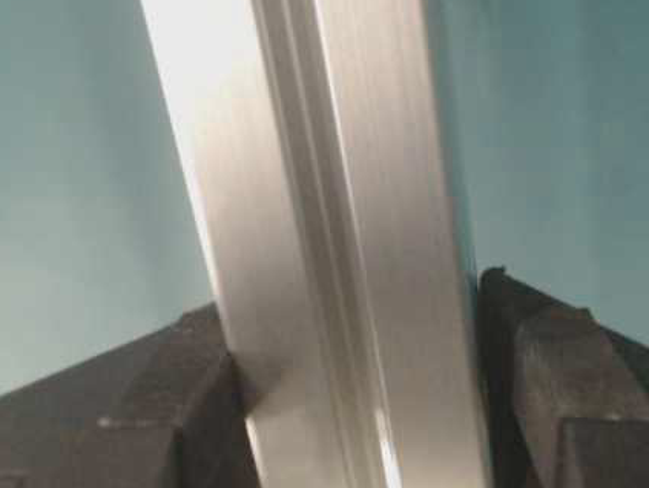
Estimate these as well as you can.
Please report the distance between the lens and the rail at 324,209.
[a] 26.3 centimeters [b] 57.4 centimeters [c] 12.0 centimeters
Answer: c
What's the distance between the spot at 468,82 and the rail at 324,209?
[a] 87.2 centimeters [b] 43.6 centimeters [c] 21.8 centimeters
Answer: c
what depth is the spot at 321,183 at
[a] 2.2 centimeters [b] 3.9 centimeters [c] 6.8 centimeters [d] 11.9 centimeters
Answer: d
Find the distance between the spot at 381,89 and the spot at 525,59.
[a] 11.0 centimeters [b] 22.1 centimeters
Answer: b
